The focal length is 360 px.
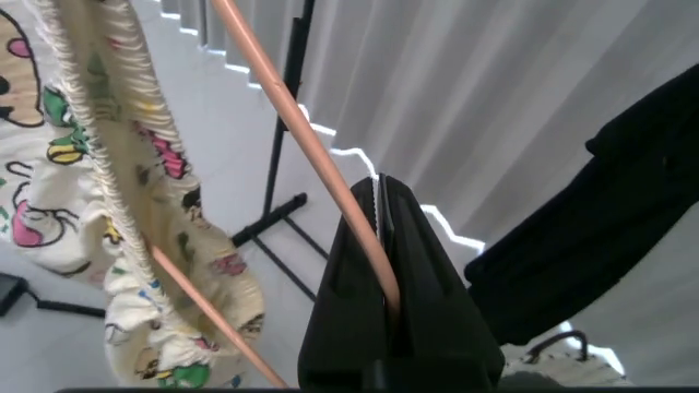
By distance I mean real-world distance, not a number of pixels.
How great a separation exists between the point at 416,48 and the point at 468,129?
34.4 centimetres

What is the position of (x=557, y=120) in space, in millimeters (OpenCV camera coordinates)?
(642, -226, 1060)

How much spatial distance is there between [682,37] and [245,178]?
4.352 ft

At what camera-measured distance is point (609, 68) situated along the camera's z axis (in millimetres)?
910

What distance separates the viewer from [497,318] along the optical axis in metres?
0.681

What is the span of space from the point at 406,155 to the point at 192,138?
89.5 centimetres

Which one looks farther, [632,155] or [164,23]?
[164,23]

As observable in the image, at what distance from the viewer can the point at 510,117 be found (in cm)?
116.1

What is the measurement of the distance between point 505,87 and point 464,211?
1.729 ft

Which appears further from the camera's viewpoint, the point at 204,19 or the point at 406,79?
the point at 204,19

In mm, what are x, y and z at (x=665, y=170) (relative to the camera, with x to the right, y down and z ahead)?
(417, -32, 452)

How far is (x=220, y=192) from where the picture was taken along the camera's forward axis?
1306 mm

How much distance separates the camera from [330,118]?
1689mm

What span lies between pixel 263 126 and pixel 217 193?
42.7cm

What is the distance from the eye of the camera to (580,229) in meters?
0.540

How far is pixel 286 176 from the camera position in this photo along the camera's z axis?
4.745 feet

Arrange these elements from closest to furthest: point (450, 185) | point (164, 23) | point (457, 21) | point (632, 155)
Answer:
point (632, 155), point (457, 21), point (450, 185), point (164, 23)

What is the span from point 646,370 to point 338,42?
1.717m

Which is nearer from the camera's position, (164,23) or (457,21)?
(457,21)

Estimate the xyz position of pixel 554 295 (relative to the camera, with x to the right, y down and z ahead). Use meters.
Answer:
(0.358, 0.171, 0.598)

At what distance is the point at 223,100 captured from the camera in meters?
1.610

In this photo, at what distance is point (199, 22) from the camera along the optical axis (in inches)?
70.46

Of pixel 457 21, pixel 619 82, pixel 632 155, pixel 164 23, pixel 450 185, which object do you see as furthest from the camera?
pixel 164 23
